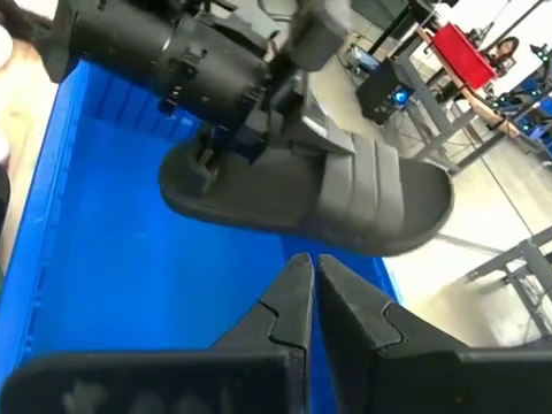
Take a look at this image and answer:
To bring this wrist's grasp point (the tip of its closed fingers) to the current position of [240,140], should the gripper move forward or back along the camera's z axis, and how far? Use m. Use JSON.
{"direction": "forward", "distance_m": 0.163}

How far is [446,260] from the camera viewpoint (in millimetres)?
2910

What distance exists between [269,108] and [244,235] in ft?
1.463

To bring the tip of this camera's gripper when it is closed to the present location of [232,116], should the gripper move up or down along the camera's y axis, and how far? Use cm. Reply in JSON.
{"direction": "up", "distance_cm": 7.9}

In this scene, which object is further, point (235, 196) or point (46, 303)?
point (46, 303)

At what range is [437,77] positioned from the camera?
3855 mm

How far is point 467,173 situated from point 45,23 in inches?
180.86

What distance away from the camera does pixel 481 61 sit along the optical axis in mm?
3329

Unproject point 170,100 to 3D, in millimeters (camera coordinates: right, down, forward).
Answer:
(-69, -70, 249)

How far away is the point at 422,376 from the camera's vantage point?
0.042 meters

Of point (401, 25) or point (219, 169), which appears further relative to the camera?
point (401, 25)

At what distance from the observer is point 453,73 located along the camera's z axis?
348.2cm

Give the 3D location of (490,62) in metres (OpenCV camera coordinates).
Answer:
(2.149, -1.445, 3.646)

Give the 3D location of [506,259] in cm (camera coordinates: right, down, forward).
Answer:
(177.2, 40.2, 280.9)

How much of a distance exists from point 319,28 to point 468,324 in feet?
9.281

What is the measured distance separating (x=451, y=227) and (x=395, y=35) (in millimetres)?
2694

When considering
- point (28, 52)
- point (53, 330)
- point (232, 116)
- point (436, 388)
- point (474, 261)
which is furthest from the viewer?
point (474, 261)

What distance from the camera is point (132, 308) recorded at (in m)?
0.500

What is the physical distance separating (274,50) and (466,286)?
3.054 meters

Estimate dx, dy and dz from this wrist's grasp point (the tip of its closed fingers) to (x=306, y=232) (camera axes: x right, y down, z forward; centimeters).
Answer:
(1.2, 0.4, 20.9)

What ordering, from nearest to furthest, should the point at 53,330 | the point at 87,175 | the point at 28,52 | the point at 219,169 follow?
1. the point at 219,169
2. the point at 53,330
3. the point at 87,175
4. the point at 28,52

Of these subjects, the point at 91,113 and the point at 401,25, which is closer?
the point at 91,113

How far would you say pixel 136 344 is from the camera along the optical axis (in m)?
0.477

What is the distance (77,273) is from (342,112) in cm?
309.1

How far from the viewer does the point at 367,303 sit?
7.3cm

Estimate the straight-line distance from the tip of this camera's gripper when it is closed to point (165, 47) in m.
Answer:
0.180

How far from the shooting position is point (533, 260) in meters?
2.630
